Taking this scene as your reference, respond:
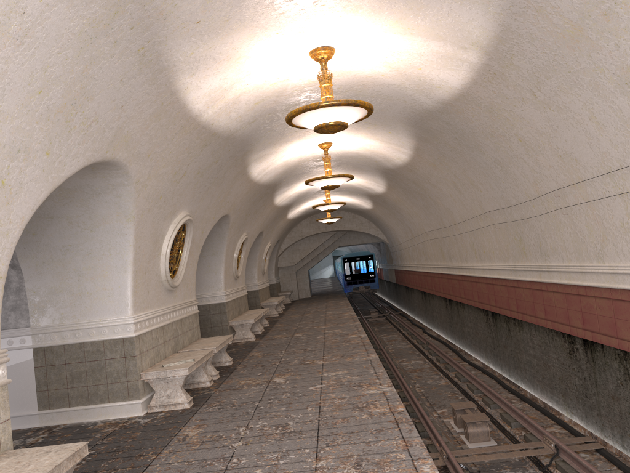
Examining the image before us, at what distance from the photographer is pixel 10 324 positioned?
22.5 ft

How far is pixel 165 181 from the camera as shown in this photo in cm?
702

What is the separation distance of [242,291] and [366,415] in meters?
10.1

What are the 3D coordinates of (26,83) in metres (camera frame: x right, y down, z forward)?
(-1.92, -1.02, 3.63)

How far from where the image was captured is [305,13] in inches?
206

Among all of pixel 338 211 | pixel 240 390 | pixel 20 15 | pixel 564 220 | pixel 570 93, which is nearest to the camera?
pixel 20 15

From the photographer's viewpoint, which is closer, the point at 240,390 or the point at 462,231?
the point at 240,390

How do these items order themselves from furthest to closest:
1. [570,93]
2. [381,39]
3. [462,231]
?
[462,231] > [381,39] > [570,93]

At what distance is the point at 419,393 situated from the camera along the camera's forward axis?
1070 centimetres

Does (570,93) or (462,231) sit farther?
(462,231)

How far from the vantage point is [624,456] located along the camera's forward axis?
6.26 meters

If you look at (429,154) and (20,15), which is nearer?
(20,15)

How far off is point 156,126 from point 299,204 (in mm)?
13538

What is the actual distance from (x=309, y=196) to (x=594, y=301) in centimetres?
1264

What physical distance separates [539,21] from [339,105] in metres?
2.04

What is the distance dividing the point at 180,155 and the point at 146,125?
4.52 feet

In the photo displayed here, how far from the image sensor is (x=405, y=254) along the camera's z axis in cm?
2140

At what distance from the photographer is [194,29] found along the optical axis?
4.75 m

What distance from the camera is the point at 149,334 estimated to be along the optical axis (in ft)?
24.1

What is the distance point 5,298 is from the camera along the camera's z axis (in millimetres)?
6845

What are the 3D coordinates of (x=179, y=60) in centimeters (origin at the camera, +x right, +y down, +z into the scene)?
(-126, -163, 505)

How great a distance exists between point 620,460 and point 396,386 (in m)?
4.91

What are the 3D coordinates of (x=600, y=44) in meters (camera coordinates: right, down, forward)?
(2.27, -1.53, 4.35)
